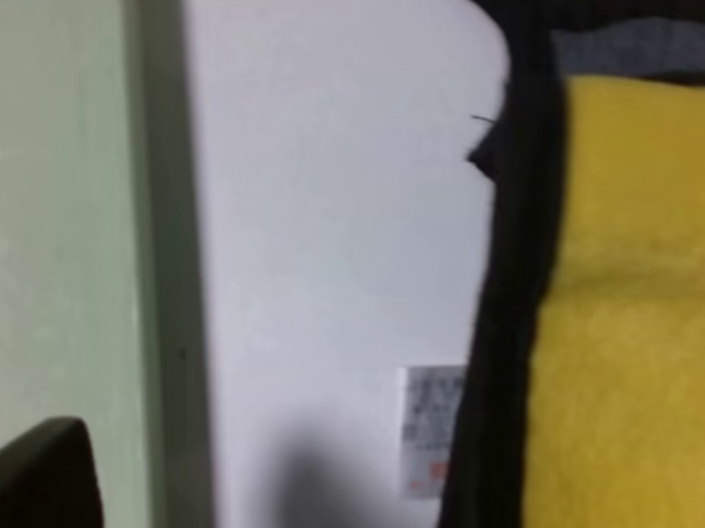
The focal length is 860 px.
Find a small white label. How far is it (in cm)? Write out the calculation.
Position in the image: (433, 432)
Edges: (429, 499), (434, 366)
Apparent size = sqrt((434 - 429)^2 + (499 - 366)^2) = 133 px
Real size: about 2.6 cm
Distance from the camera = focal length * real size / apparent size = 860 * 2.6 / 133 = 16.8 cm
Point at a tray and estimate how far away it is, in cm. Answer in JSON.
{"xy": [44, 198], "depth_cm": 19.1}
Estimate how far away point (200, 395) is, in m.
0.182
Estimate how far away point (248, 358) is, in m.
0.182
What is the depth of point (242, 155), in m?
0.188
